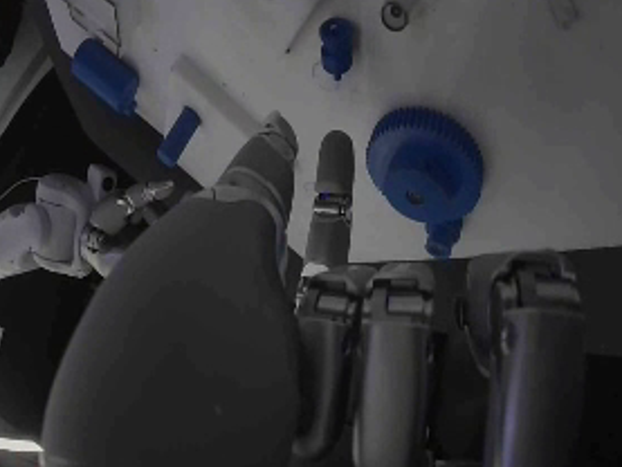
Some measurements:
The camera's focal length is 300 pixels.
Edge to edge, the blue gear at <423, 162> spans 6 centimeters.
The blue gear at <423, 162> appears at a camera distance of 13 centimeters.
